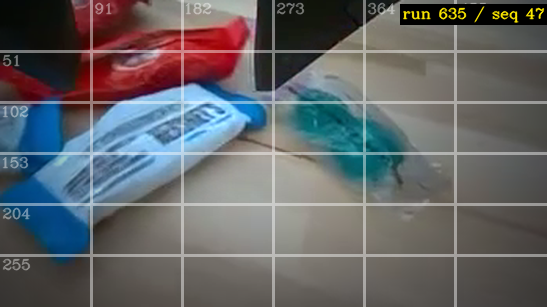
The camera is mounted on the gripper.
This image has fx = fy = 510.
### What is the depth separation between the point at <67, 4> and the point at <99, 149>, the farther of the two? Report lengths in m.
approx. 0.057 m

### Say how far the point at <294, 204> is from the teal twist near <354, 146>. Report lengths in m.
approx. 0.034 m

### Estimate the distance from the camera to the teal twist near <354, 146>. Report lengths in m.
approx. 0.187 m

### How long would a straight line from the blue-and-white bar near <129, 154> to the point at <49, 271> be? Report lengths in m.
approx. 0.042 m

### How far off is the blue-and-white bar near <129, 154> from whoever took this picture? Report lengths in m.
approx. 0.155 m

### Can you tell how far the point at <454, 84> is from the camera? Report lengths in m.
approx. 0.237 m

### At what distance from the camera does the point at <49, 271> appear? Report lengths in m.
approx. 0.136 m

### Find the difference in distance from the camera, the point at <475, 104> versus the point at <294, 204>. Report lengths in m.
approx. 0.058 m

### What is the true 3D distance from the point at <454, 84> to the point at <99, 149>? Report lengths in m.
approx. 0.159 m

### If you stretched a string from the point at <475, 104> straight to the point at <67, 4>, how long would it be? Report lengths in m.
approx. 0.182 m

